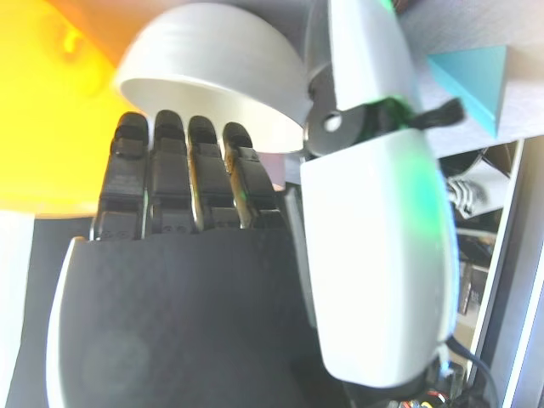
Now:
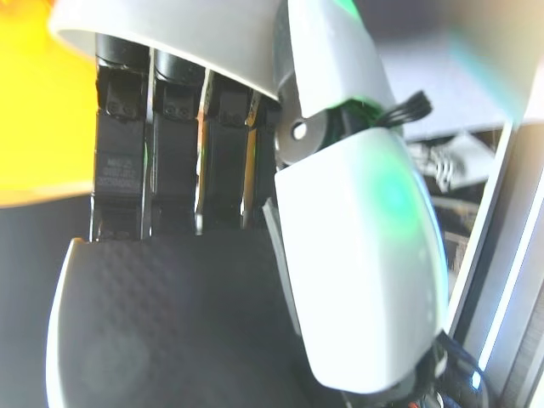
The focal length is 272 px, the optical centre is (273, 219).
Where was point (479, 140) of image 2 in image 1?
[498, 168]
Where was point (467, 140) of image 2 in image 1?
[485, 167]
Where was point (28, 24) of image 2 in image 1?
[85, 72]
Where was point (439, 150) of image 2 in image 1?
[457, 179]
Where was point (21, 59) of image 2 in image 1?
[77, 99]
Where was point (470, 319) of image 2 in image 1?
[492, 348]
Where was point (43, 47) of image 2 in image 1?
[95, 89]
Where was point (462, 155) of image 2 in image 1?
[482, 182]
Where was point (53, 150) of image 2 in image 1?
[95, 172]
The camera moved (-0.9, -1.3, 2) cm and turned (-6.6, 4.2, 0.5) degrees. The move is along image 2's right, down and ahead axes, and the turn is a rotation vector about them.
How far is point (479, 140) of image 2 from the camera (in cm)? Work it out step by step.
Match in image 1: (498, 168)
Lens distortion: too large to triangulate
Depth by eye ≈ 90.0 cm
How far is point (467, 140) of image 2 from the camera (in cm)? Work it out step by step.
Match in image 1: (485, 167)
Lens distortion: too large to triangulate
Depth by eye ≈ 94.3 cm
